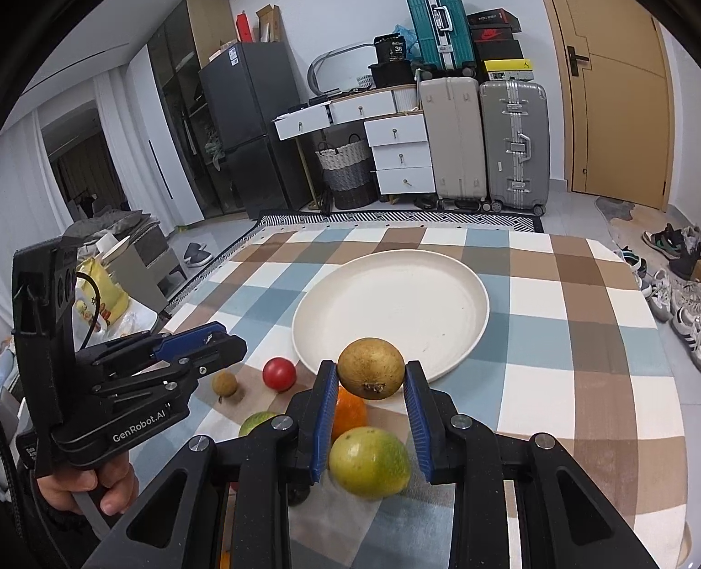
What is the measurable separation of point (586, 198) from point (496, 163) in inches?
32.79

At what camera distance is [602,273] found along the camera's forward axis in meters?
0.246

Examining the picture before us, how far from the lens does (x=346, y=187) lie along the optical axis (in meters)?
1.750

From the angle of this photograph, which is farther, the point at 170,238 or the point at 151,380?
the point at 170,238

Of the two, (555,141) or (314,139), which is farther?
(314,139)

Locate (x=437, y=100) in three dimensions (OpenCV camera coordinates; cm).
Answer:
(41.6, -94.2, 115.0)

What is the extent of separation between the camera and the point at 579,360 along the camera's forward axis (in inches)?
7.10

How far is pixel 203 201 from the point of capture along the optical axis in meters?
2.575

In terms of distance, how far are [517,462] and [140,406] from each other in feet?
0.498

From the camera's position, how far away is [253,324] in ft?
1.133

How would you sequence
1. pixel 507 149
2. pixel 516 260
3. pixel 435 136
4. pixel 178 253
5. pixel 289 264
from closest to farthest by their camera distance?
pixel 516 260 → pixel 289 264 → pixel 507 149 → pixel 435 136 → pixel 178 253

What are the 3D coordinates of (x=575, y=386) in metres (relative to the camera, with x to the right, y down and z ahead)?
(0.184, 0.082, 0.164)

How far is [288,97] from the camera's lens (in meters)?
1.754

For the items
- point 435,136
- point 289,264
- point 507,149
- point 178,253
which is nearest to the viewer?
point 289,264

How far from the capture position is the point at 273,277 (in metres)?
0.430

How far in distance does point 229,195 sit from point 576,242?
2.652m

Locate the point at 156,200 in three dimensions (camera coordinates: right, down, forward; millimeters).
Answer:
(-2397, -1062, 2739)

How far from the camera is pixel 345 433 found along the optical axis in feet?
0.525

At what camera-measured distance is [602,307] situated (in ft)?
0.694

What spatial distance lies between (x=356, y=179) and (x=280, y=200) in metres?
0.645

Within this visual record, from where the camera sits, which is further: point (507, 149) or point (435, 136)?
point (435, 136)

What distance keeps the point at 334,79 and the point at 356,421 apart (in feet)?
7.129

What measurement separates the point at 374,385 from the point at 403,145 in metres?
1.560
